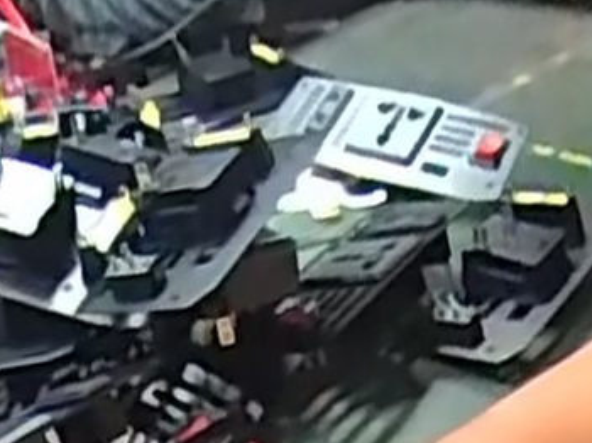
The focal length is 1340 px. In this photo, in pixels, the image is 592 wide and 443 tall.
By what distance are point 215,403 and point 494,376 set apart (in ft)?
0.402

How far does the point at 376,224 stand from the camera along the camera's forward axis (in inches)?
24.76

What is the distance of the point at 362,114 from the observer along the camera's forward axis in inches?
28.06

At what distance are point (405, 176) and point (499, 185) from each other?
0.169 ft

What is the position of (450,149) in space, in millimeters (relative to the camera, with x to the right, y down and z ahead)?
(80, -37, 693)

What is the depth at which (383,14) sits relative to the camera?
0.951 meters

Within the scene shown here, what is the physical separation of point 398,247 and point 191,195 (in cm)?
11.0

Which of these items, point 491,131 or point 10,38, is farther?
point 10,38

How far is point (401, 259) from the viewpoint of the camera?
575mm

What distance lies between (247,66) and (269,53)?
0.038 metres

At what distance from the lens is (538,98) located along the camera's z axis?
0.784 metres

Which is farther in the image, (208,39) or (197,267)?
(208,39)

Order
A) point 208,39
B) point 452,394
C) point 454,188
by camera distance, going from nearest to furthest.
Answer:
point 452,394 → point 454,188 → point 208,39

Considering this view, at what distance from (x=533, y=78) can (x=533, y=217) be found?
8.39 inches

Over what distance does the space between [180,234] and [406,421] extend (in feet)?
0.380

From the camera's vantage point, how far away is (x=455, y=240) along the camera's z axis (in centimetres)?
61.5

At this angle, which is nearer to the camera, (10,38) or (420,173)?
(420,173)

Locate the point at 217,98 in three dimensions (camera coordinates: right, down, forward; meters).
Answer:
(-0.048, -0.075, 0.812)

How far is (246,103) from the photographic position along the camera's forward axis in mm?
809

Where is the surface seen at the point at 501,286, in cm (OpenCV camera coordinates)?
(8.8, 2.8, 58.3)

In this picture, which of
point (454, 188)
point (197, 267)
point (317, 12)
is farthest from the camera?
point (317, 12)

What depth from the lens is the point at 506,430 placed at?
1.231 ft

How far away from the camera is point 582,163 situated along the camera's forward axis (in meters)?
0.718
